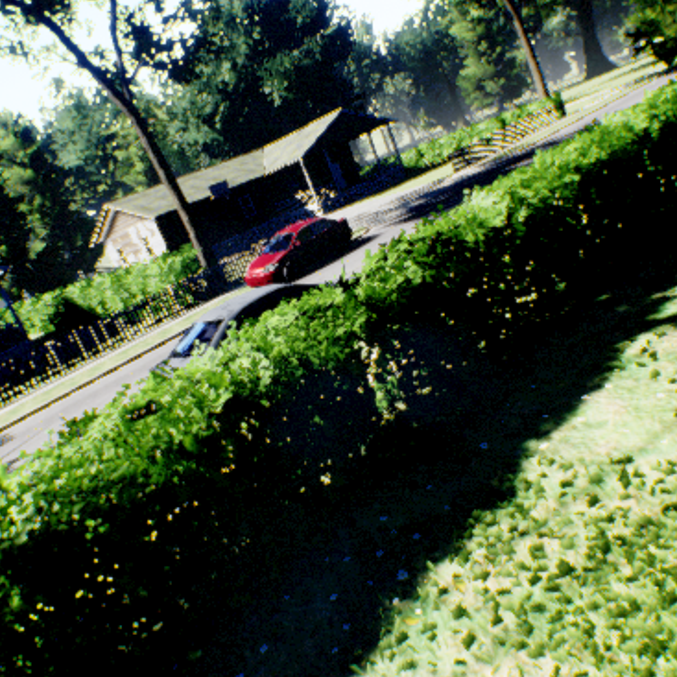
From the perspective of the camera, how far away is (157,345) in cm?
1901

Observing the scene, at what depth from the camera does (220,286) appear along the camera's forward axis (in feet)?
86.7

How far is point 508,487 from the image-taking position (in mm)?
5579

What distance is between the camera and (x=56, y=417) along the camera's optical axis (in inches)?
595

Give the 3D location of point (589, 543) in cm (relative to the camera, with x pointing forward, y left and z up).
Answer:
(464, -189, -154)

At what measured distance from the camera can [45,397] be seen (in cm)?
1766

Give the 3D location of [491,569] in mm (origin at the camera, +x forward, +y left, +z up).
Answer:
(4758, -1182, -1784)

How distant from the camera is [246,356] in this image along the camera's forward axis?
5.69 m

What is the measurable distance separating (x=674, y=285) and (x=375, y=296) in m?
4.85

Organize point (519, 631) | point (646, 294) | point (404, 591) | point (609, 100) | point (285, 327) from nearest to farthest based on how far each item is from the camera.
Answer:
point (519, 631)
point (404, 591)
point (285, 327)
point (646, 294)
point (609, 100)

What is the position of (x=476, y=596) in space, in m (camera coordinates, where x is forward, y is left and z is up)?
(4.55, -1.02, -1.91)

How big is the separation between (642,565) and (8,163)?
78.6 metres

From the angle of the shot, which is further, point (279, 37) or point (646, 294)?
point (279, 37)

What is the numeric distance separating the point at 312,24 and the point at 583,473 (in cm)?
6262

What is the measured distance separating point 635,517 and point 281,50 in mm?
63091

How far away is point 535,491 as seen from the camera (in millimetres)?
5391

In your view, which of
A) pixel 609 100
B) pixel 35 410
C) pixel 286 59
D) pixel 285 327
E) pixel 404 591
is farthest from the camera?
pixel 286 59

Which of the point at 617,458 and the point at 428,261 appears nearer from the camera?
the point at 617,458

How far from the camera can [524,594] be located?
4.34 metres

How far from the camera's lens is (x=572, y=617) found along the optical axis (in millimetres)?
4100

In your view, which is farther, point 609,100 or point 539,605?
point 609,100

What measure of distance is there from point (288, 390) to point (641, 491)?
3.05m

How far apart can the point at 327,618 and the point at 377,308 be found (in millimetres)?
2998
